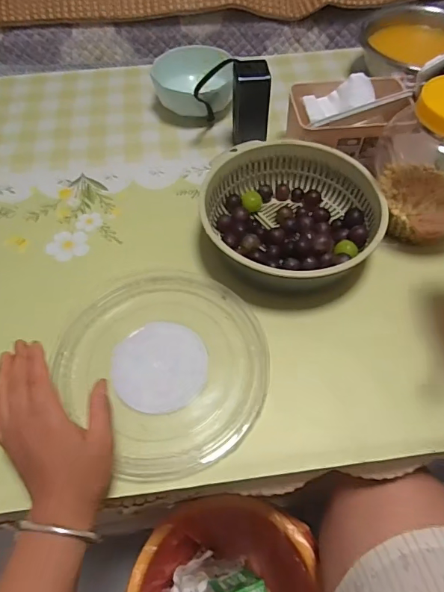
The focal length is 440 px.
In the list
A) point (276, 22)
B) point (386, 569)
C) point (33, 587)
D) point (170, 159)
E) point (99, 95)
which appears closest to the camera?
point (33, 587)

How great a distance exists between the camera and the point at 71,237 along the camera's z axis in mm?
612

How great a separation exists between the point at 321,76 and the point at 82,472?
30.67 inches

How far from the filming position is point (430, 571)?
45.2 cm

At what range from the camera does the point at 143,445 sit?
18.02 inches

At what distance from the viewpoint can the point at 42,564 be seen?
359 mm

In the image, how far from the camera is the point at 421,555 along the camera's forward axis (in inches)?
18.17

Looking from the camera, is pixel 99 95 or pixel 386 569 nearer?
pixel 386 569

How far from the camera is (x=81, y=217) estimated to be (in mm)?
634

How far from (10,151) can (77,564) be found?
62.0cm

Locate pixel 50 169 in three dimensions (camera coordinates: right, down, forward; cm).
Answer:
(-27.1, -20.1, 69.3)

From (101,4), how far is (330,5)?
2.044 feet

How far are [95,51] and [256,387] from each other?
1.14m

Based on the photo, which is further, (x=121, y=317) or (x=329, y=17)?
(x=329, y=17)

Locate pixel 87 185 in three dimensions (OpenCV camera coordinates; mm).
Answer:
(-206, -169, 672)

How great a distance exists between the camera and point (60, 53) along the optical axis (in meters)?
1.21

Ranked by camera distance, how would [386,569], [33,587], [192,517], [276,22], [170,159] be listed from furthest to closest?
[276,22]
[170,159]
[192,517]
[386,569]
[33,587]

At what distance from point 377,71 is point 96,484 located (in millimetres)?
782

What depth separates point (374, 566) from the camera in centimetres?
47.4

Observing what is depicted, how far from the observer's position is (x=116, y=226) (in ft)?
2.05

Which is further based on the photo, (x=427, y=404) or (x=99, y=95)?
(x=99, y=95)

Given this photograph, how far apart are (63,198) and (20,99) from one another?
0.28 m

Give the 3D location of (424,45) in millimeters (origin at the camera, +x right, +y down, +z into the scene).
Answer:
(362, -448, 769)
